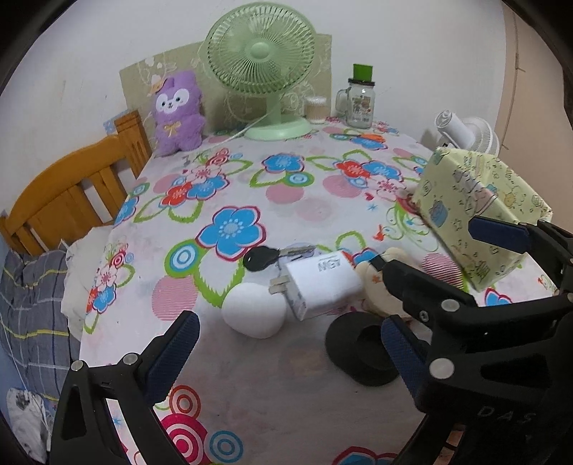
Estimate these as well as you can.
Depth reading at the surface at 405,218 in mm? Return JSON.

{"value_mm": 263}

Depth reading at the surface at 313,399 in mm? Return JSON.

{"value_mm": 137}

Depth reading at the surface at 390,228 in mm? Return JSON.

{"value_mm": 251}

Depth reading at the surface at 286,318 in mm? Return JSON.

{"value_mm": 184}

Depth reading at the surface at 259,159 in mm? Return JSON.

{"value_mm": 387}

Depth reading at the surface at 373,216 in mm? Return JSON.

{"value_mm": 265}

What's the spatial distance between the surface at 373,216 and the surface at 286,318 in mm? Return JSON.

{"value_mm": 170}

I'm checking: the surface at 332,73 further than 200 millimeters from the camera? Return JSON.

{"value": true}

